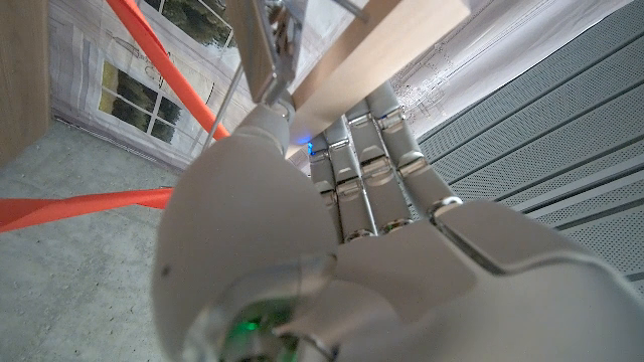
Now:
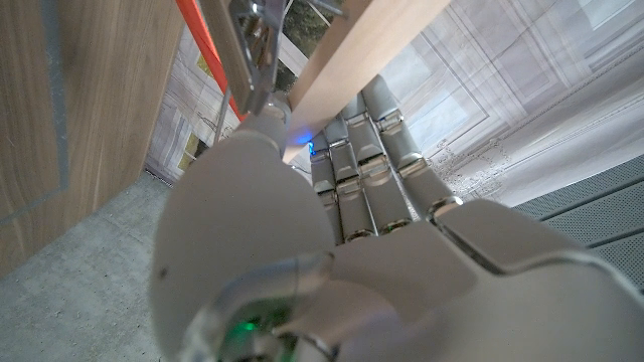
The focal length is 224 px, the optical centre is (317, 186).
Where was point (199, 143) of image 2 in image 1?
[119, 74]
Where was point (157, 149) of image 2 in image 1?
[63, 87]
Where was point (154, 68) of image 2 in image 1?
out of view
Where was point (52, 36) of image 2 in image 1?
out of view
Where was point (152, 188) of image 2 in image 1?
[72, 140]
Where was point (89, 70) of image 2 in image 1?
out of view
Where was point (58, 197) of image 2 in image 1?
out of view
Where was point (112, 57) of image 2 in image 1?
out of view
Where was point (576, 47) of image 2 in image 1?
out of view
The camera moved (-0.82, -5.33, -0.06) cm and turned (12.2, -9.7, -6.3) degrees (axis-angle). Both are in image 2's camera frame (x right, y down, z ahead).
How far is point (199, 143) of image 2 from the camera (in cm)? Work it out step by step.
Same point in image 1: (119, 74)
Lens distortion: small, but non-square pixels can throw off triangulation
Depth by eye ~ 69.5 cm
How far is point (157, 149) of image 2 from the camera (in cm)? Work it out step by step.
Same point in image 1: (63, 87)
Lens distortion: small, but non-square pixels can throw off triangulation
Depth by eye ~ 74.9 cm
